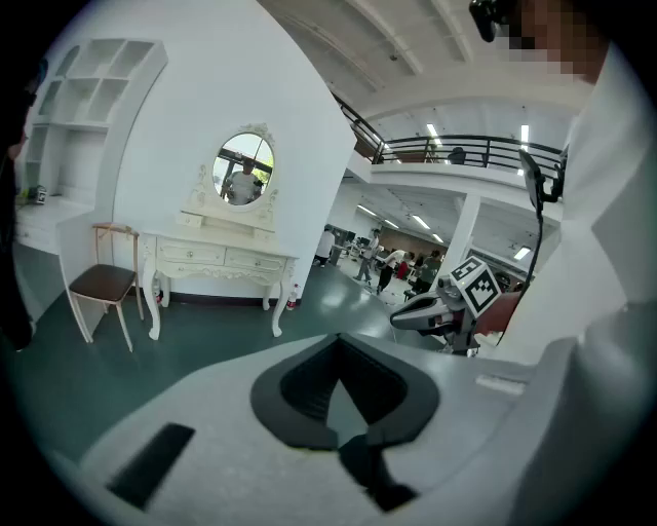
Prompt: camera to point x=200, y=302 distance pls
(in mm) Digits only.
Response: 1173

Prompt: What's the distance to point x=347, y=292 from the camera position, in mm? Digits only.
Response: 2929

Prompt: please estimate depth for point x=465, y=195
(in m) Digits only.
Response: 2.035

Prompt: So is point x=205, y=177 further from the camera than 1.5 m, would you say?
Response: No

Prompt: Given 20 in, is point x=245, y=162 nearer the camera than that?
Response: No

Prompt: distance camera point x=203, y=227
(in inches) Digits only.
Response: 34.7

